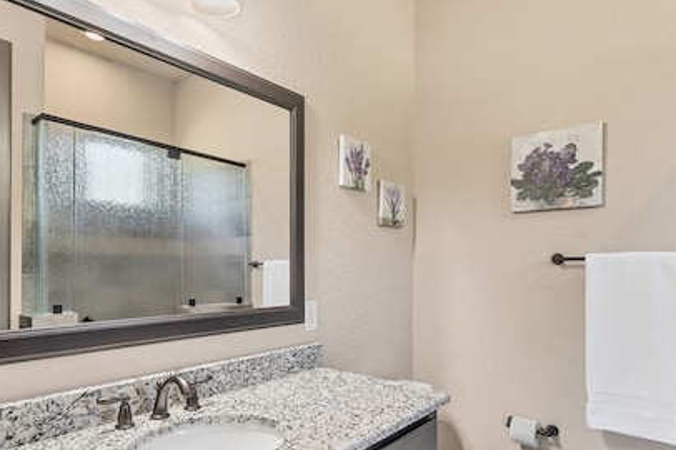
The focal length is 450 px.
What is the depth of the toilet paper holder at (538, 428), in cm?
188.6
